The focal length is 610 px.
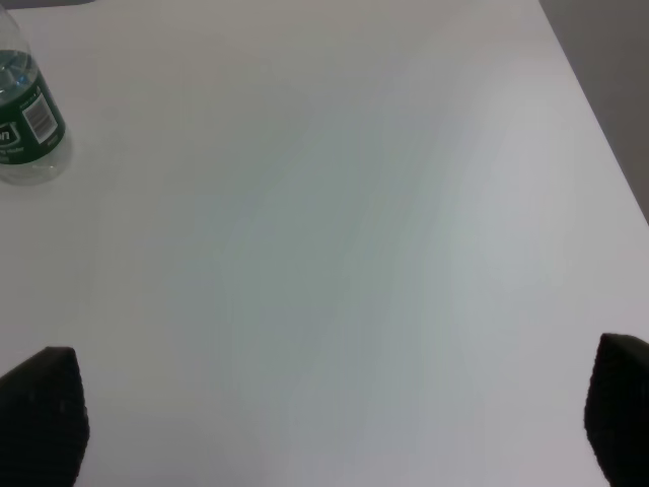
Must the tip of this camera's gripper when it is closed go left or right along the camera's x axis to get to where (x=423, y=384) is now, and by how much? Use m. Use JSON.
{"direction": "right", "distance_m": 0.055}

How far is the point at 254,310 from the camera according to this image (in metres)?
0.388

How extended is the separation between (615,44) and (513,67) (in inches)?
14.85

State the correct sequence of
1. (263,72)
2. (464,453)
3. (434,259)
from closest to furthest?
(464,453) < (434,259) < (263,72)

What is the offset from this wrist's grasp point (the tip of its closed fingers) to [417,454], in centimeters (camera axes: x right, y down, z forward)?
(4.7, 8.2, 21.6)

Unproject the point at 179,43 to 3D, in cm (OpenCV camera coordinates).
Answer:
(-12.7, -18.3, 55.1)

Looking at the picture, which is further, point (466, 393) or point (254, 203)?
point (254, 203)

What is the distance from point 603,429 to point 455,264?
298 millimetres

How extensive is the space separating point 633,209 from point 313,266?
0.234m

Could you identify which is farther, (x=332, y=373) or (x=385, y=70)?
(x=385, y=70)

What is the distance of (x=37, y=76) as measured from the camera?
1.256 ft

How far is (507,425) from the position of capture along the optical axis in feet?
1.136

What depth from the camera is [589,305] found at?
0.394m

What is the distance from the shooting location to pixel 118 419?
0.346 meters

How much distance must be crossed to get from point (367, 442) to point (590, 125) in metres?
0.320

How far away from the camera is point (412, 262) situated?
413mm

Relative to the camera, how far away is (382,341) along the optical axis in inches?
14.83

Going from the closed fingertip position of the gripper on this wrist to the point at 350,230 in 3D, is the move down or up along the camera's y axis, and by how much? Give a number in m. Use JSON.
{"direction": "up", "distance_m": 0.042}

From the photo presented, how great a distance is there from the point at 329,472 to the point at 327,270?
13.1 cm

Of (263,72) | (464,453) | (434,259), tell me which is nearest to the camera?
(464,453)

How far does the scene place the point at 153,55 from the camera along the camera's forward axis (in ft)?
1.775

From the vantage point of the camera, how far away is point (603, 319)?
388 millimetres

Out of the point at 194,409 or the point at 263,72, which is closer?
the point at 194,409

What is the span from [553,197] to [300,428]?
251 mm

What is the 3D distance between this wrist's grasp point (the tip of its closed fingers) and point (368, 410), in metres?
0.240

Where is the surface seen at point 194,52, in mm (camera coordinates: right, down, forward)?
(-113, -173, 544)

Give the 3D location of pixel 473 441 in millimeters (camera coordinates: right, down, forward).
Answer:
(84, 107, 341)
